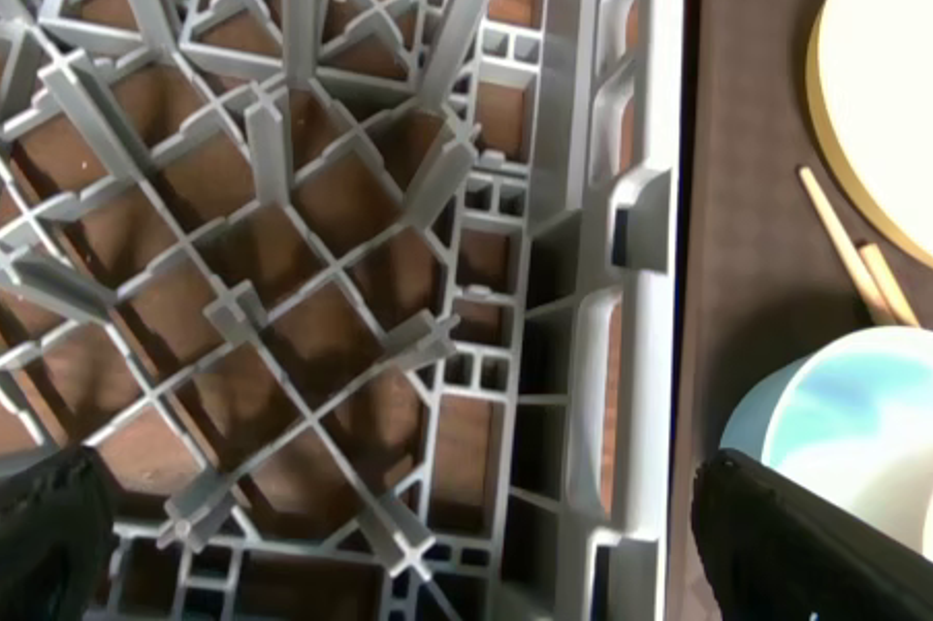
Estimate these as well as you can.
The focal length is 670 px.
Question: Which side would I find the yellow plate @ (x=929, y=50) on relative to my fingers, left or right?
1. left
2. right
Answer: 2.

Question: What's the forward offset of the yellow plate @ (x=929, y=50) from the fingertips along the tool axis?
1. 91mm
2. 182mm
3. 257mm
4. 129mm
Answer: 3.

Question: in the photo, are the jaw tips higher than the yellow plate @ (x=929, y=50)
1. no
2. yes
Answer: 1.

